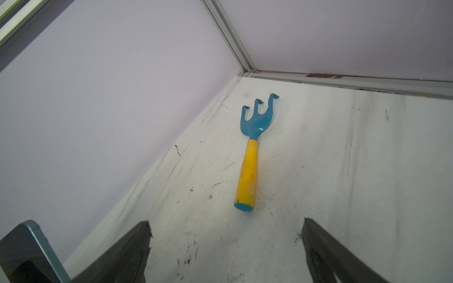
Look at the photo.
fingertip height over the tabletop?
11.0 centimeters
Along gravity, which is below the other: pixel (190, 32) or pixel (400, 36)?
pixel (400, 36)
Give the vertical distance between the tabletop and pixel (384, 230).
0.0 centimeters
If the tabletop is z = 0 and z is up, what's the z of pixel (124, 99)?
16.6 centimeters
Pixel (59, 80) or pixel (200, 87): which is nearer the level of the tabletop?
pixel (200, 87)
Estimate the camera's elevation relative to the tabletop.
19.4 centimeters
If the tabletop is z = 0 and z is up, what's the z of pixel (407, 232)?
0.0 centimeters
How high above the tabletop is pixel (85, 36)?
30.2 centimeters
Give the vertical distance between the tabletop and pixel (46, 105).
26.7 centimeters
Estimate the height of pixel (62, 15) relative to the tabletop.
34.7 centimeters
